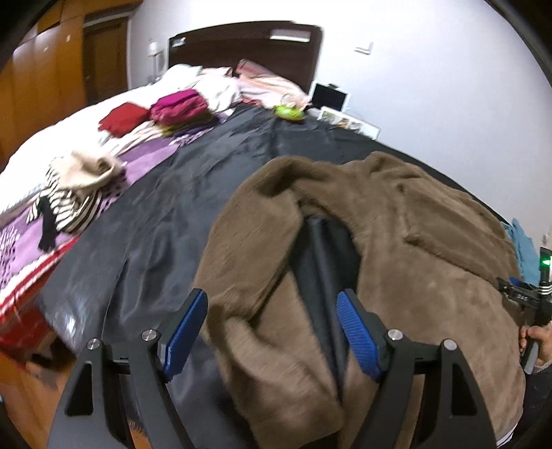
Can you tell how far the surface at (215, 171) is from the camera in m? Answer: 0.295
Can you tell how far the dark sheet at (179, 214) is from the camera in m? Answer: 0.231
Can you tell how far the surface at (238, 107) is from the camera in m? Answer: 0.532
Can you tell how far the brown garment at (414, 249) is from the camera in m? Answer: 0.227
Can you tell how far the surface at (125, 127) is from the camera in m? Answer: 0.734
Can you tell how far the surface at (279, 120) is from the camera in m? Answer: 0.474
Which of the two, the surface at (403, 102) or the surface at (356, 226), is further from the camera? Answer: surface at (403, 102)
